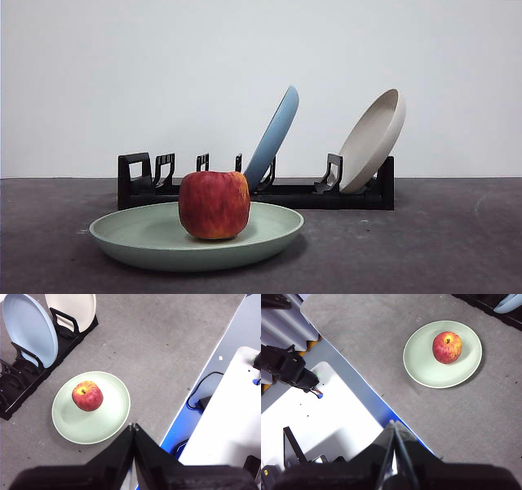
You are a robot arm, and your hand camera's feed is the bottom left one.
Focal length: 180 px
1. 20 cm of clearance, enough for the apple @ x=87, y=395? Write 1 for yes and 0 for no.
1
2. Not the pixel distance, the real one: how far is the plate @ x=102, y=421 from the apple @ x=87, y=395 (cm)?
~8 cm
